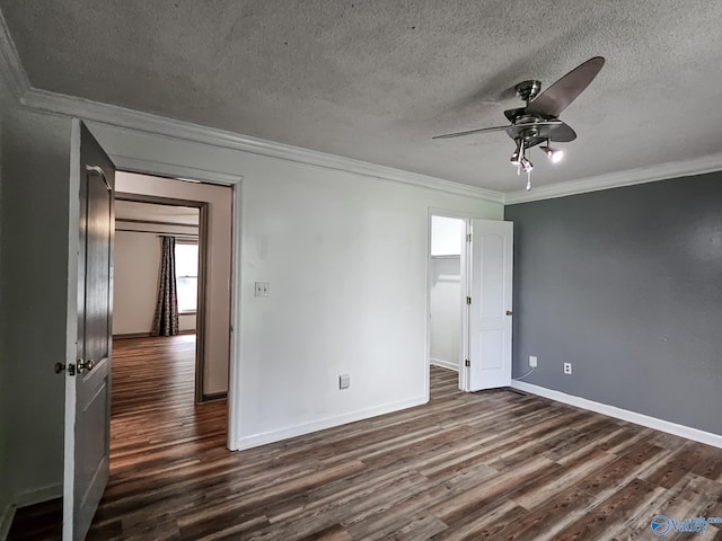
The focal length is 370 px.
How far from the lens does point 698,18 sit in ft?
4.73

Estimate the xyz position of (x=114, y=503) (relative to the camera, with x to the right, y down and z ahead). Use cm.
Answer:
(-143, 135, 217)

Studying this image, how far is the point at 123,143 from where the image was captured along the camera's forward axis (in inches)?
95.8

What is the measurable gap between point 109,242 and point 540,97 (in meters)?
2.47

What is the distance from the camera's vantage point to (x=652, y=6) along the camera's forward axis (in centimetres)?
138

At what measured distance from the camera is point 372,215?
3557 millimetres

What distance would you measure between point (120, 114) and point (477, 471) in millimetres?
3357

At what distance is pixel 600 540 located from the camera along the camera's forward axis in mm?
1945

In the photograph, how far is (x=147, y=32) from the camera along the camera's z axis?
1.58 meters

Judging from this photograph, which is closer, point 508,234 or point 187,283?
point 508,234

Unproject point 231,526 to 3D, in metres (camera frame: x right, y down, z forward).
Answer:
(-0.69, 1.37, 2.00)

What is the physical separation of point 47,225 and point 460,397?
155 inches

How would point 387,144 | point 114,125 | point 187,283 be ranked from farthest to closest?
point 187,283 > point 387,144 > point 114,125

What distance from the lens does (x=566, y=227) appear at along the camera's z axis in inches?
163

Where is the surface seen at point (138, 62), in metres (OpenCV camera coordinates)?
(-1.08, -1.01, 1.82)

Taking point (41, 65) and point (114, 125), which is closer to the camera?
point (41, 65)

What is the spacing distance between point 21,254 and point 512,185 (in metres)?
4.28

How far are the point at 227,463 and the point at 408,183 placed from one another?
2.91 m

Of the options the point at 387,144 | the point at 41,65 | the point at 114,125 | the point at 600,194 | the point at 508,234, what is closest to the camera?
the point at 41,65

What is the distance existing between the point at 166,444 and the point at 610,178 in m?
4.68

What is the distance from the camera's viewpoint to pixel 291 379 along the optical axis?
309 cm

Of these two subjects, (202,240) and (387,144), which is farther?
(202,240)

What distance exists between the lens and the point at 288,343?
10.1 ft
